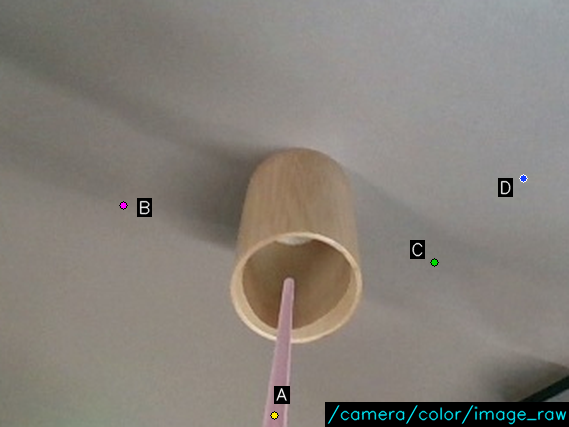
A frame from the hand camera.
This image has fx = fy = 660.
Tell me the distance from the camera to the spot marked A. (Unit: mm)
201
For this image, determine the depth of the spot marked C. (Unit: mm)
533
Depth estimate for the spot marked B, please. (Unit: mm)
520
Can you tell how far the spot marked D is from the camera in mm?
494
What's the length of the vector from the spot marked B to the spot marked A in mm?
347
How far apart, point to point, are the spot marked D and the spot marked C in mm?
97
